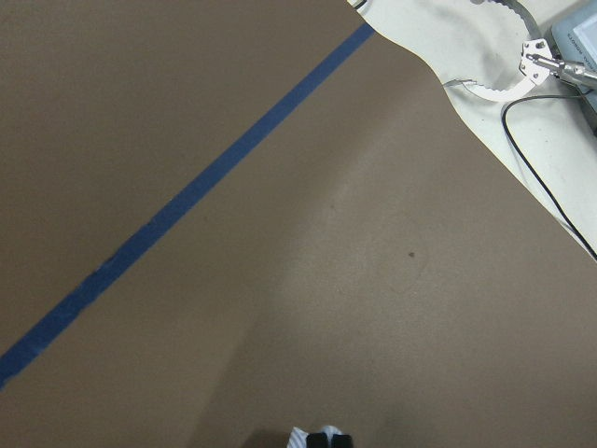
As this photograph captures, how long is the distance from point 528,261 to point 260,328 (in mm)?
207

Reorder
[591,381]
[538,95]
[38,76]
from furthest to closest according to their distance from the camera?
[538,95]
[591,381]
[38,76]

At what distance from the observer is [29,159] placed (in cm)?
20.3

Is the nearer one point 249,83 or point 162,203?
point 162,203

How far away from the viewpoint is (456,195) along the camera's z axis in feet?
0.993

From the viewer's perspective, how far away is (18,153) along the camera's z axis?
0.202m

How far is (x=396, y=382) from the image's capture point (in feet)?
0.811

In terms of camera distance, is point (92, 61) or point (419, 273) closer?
point (92, 61)

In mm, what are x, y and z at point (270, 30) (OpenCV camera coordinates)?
(-18, -125, 277)

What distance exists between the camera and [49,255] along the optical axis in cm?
19.6

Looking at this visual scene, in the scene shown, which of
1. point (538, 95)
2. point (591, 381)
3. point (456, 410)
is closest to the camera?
point (456, 410)

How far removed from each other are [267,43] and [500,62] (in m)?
0.380

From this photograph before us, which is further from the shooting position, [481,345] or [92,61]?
[481,345]

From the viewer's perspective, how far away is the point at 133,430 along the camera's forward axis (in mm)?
191

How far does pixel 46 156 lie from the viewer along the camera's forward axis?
0.677 ft

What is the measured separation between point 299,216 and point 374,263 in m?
0.055

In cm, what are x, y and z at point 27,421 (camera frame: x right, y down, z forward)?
(-11.1, 8.0, 17.7)

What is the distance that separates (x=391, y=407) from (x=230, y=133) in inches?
7.02

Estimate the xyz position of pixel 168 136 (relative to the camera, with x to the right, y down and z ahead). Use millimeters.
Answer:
(-70, -48, 233)

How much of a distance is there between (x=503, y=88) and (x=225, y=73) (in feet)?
1.302

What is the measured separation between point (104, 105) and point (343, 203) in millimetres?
143

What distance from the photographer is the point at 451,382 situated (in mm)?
261

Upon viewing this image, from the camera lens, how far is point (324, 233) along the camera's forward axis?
0.254 meters
